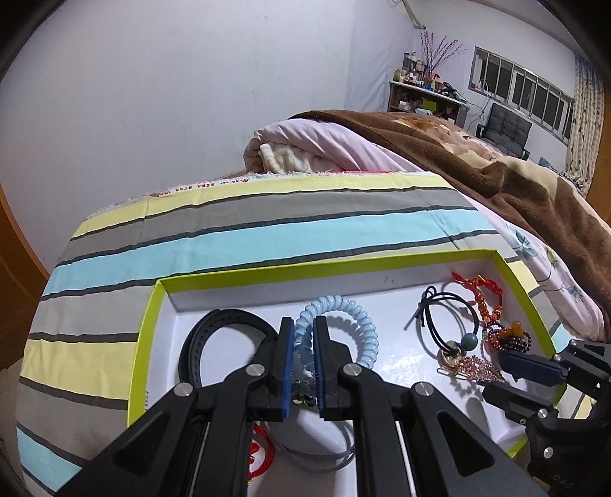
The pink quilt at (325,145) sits 457 mm from the camera.
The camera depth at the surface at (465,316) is 151 mm.
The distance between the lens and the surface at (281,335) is 102 mm.
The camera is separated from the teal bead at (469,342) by 123 mm.
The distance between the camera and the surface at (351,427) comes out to 101 mm.
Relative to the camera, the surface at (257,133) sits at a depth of 538 mm.
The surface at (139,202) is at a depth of 246 mm.
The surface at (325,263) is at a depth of 143 mm.
